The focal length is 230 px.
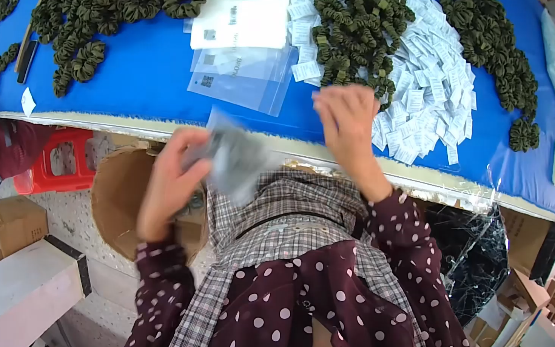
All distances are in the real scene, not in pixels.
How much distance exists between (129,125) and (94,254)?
4.394ft

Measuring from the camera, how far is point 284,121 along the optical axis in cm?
40.6

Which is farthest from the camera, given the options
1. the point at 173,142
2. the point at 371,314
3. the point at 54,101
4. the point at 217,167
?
the point at 54,101

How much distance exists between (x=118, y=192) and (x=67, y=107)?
1.631 ft

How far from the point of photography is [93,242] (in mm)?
1124

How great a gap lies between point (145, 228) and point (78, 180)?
1152 mm

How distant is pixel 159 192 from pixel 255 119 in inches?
8.17

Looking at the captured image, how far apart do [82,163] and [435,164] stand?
5.506ft

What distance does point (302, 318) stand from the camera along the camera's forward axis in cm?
20.0

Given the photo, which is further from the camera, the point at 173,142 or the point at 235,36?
the point at 235,36

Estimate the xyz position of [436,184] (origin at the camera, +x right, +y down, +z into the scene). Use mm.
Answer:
(352, 23, 422)

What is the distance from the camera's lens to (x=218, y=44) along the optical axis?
14.96 inches

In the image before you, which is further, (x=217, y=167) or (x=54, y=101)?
(x=54, y=101)

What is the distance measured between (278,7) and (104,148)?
4.164 ft

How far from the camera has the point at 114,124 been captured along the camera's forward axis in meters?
0.40

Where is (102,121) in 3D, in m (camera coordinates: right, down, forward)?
(-0.382, -0.118, 0.394)

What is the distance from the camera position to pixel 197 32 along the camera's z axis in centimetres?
37.2

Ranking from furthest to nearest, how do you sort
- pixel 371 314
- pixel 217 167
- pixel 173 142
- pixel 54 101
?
pixel 54 101, pixel 217 167, pixel 173 142, pixel 371 314

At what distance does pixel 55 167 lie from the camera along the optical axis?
1.06 meters

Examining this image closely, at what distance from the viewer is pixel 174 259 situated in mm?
344

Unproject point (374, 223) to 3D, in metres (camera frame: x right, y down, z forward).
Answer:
(0.170, 0.087, 0.374)

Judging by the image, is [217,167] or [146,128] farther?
[146,128]

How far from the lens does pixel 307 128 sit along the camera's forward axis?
16.05 inches
